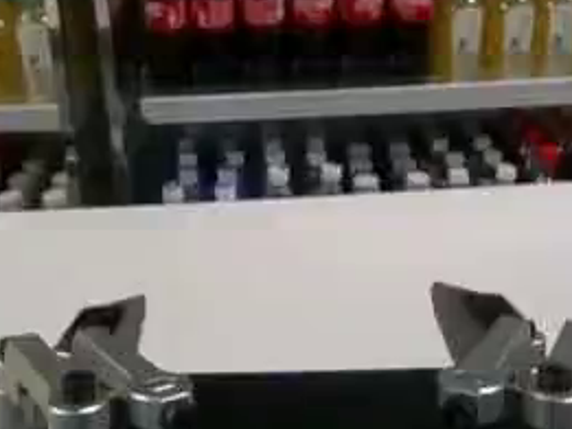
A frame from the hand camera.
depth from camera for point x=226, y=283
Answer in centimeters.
47.7 cm
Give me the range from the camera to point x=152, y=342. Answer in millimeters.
423 mm
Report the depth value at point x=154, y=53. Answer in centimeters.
103.0 cm
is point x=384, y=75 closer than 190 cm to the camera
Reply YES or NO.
YES
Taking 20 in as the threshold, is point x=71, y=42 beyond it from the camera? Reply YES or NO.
YES
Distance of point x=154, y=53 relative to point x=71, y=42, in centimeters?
14.8 cm
